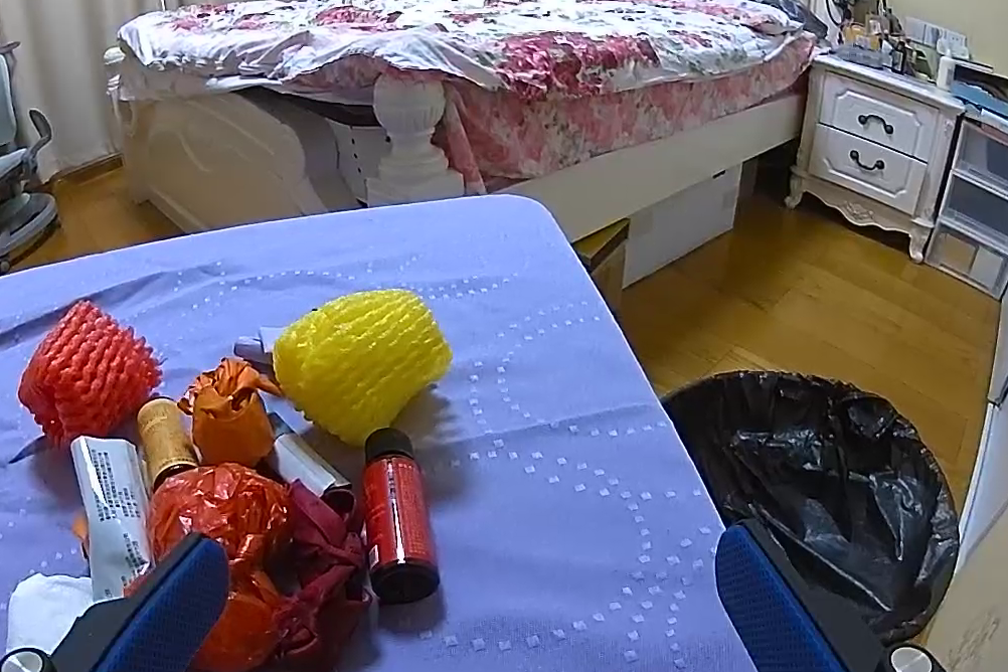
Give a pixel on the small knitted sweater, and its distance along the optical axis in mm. There isn't a small knitted sweater in this view.
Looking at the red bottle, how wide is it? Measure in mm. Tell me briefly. The span of the red bottle from edge to edge is 22 millimetres.
